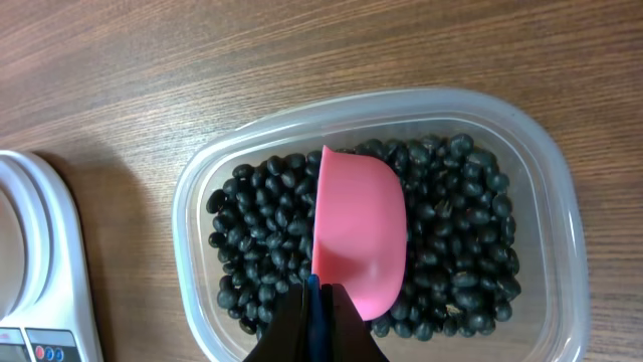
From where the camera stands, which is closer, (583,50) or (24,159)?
(583,50)

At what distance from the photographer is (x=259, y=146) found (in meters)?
0.142

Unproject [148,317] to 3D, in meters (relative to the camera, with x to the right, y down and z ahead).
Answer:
(-0.141, 0.113, 0.268)

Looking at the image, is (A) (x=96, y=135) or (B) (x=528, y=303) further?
(A) (x=96, y=135)

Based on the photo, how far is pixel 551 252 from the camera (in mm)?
105

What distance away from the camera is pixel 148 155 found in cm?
25.6

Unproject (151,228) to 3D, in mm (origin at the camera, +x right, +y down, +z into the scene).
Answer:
(-134, 39, 260)

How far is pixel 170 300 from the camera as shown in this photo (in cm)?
25.7

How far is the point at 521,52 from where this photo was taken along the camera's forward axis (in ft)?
0.535

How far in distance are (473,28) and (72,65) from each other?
12.41 inches

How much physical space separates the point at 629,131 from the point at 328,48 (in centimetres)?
15.8

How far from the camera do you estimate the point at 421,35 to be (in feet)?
0.588

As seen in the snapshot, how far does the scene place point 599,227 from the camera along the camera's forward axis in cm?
15.6

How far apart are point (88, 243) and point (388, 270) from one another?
284mm

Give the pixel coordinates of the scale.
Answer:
(40, 272)

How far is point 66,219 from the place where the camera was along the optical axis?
27.1 centimetres

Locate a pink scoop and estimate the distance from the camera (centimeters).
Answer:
[361,236], 12.1 centimeters

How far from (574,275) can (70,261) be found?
0.335m

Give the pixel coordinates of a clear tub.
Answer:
(192,202)

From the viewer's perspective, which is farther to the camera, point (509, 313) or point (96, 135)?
point (96, 135)
